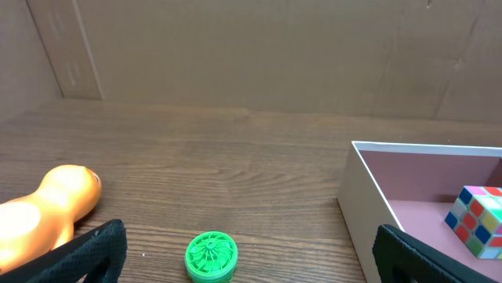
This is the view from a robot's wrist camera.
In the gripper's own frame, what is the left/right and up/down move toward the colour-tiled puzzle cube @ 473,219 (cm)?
24.7 to the right / 13.0 down
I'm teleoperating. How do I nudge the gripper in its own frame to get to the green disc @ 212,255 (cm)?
3.8 to the left / 13.1 down / 9.9 forward
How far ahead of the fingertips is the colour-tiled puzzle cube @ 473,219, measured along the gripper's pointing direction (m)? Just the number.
0.145
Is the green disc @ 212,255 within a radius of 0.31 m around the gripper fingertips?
yes
